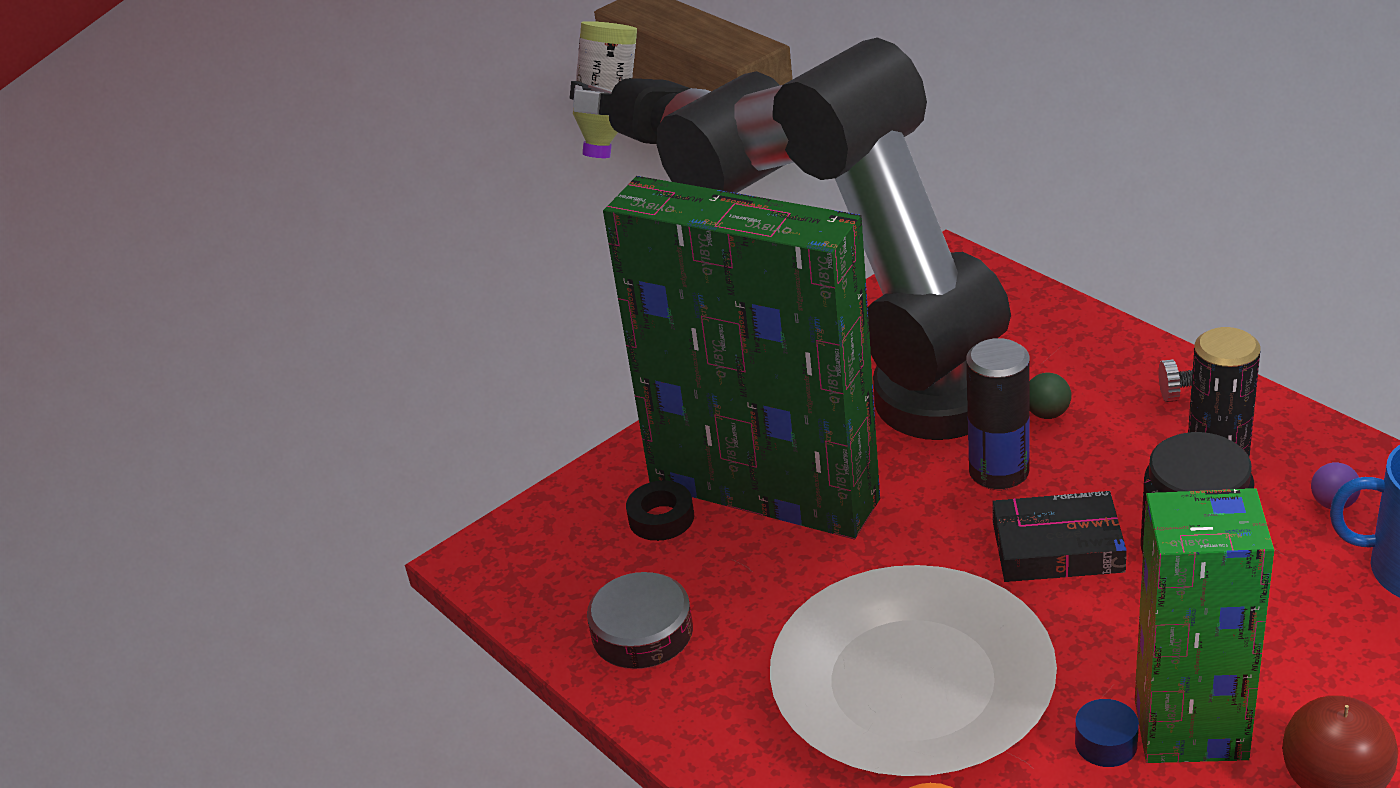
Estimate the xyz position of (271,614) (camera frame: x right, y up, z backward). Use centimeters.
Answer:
(-61.1, -31.5, -250.7)

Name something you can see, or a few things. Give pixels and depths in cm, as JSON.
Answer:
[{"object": "ball", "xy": [1332, 482], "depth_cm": 146.5}]

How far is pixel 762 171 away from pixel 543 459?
1.181 metres

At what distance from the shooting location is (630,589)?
1.458 metres

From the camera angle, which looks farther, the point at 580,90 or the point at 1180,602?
the point at 580,90

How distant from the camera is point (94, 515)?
2.730 metres

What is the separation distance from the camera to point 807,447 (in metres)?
1.484

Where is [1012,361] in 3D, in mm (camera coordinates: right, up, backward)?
(263, 27, -1481)

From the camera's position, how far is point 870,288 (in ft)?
5.980

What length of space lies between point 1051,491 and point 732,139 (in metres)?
0.422

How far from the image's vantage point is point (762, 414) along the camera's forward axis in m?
1.486

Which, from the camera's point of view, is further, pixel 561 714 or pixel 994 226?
pixel 994 226

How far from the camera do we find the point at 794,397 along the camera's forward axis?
4.775 ft

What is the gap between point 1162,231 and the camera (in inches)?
118.67

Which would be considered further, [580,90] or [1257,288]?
[1257,288]

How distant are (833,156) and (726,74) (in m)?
1.703

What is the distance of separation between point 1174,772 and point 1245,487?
9.53 inches

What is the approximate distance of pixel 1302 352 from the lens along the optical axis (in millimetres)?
2712
